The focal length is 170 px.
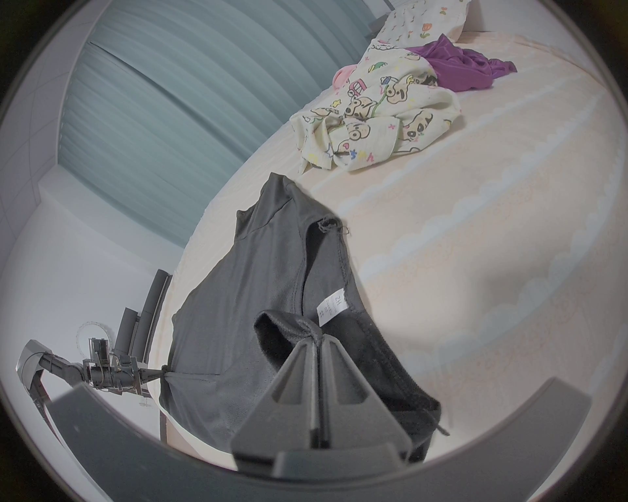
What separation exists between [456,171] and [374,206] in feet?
0.277

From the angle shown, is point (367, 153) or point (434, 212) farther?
point (367, 153)

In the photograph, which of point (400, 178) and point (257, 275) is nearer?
point (400, 178)

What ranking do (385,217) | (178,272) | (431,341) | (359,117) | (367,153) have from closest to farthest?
(431,341) < (385,217) < (367,153) < (359,117) < (178,272)

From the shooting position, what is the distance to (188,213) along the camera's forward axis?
1.764 m

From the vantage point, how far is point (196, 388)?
0.194 m

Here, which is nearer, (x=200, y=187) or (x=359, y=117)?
(x=359, y=117)

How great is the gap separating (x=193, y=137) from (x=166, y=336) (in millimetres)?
1575

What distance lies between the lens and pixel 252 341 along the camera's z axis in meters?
0.167

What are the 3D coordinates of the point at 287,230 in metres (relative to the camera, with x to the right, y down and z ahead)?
(-0.035, -0.028, 0.223)

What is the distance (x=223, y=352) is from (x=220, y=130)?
5.384ft

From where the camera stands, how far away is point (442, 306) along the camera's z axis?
8.7 centimetres

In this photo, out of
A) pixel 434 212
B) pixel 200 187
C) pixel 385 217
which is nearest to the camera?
pixel 434 212

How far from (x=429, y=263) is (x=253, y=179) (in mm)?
597

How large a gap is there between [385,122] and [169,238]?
286.0 cm

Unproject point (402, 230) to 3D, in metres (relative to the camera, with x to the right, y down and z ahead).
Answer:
(0.073, -0.017, 0.128)

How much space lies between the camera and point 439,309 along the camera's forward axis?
0.284 feet

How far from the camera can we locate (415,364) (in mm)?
80

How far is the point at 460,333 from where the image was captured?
72 mm

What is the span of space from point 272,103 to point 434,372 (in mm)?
1611

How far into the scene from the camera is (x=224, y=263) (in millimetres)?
328

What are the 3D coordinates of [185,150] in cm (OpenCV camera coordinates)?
(-120.2, -94.2, 120.3)

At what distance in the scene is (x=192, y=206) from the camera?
5.581 feet
